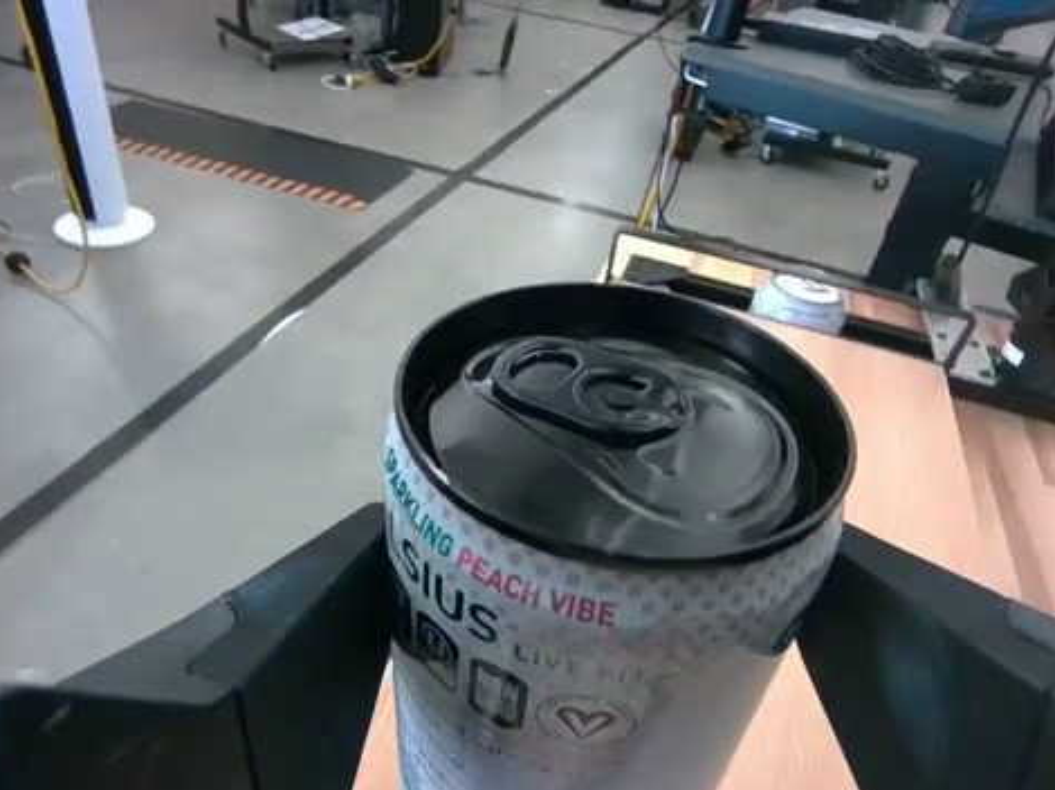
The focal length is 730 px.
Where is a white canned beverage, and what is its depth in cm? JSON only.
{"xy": [611, 539], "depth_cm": 7.7}
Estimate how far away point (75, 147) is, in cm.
217.2
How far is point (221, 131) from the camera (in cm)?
321.1
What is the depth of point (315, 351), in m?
2.051
